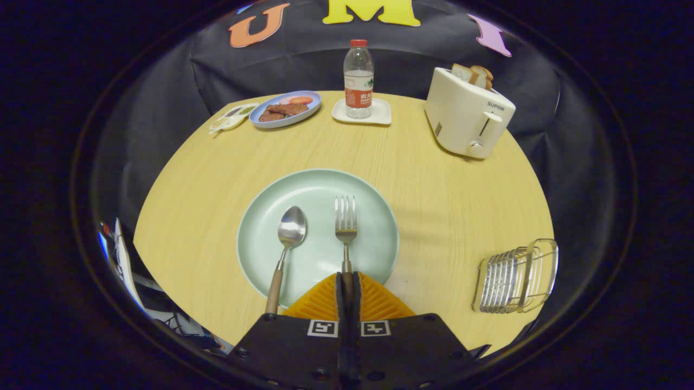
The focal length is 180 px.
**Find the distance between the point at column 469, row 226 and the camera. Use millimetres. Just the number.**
219

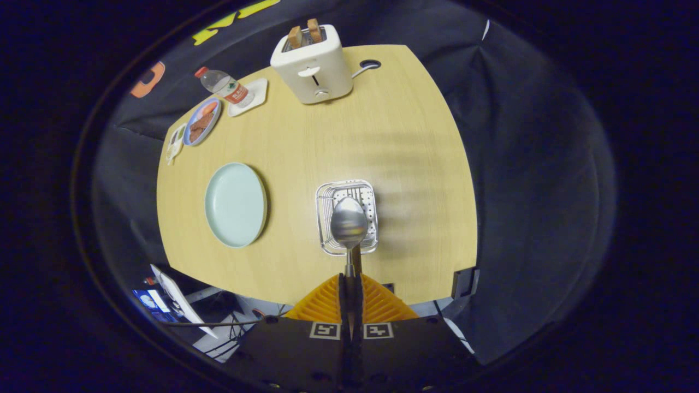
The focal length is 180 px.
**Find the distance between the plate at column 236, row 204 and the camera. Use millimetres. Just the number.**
339

